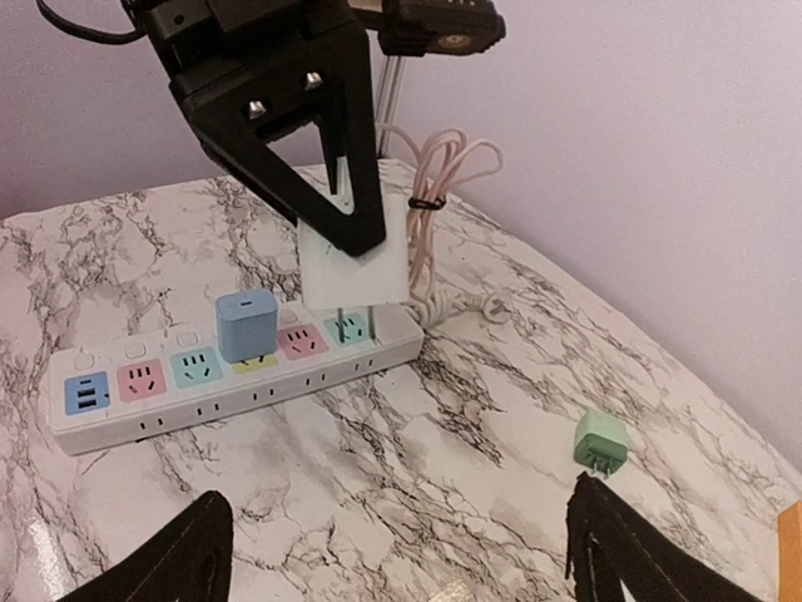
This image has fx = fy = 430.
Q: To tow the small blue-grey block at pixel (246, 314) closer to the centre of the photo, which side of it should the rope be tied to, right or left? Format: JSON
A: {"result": "right"}
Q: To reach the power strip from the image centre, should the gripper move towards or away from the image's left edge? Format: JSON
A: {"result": "towards"}
